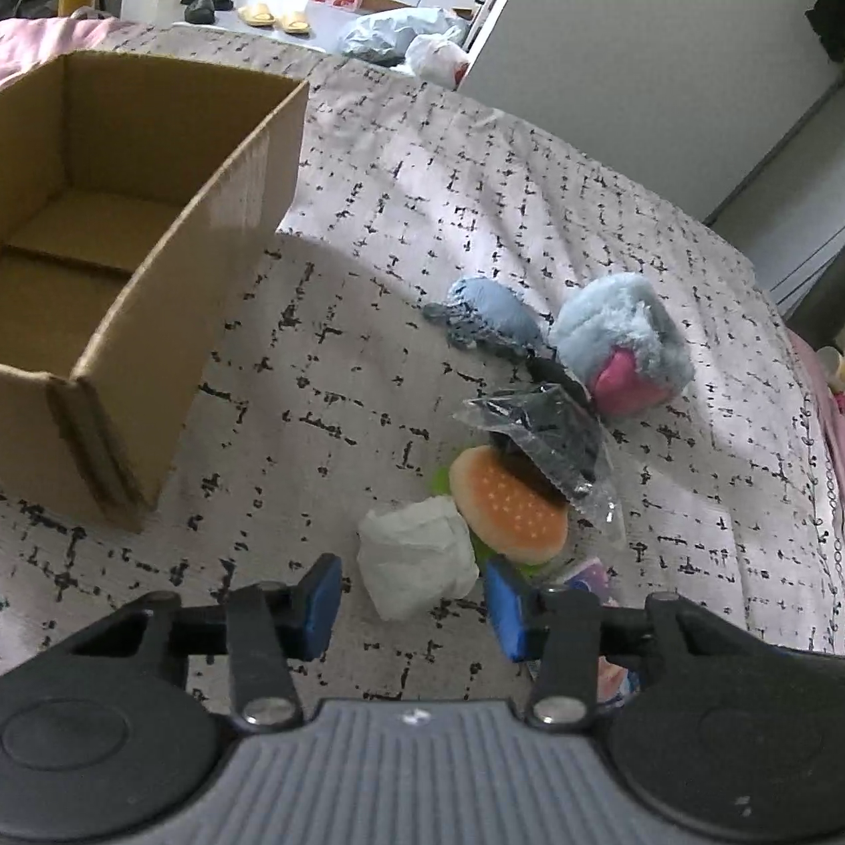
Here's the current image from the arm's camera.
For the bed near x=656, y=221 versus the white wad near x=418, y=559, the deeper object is the bed.
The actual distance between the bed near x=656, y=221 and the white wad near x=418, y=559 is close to forty-five centimetres.
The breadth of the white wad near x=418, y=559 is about four centimetres.
